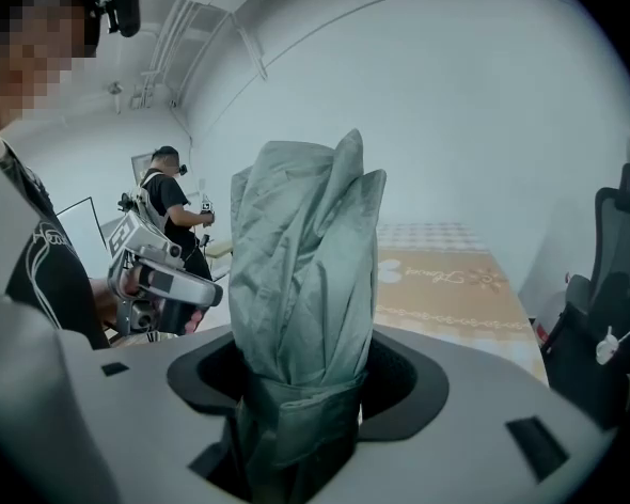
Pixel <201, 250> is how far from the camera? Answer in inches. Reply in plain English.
Along the camera's viewing axis, pixel <201, 250> is 47.2 inches out.
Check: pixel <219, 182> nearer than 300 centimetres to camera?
yes
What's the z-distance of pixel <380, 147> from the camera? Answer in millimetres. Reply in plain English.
The depth of pixel <380, 147> is 696 millimetres.
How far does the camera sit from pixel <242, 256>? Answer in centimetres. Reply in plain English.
Along the camera's viewing axis, pixel <242, 256> is 8.0 centimetres out.
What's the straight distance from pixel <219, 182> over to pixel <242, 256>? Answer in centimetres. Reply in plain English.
In the real scene, pixel <219, 182> and pixel <242, 256> are separated by 211.6 centimetres, point to point.
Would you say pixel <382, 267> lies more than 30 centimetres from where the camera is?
yes
